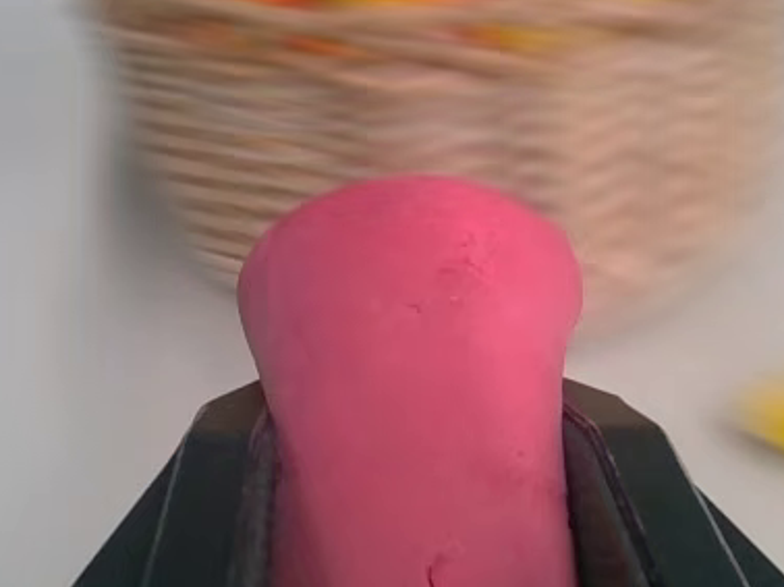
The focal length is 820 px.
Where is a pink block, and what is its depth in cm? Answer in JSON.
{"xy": [411, 303], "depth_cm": 8.3}
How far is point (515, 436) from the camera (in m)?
0.075
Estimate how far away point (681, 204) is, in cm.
20.0
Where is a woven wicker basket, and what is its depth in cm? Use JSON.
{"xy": [631, 131], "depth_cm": 17.7}
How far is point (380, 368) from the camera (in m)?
0.079
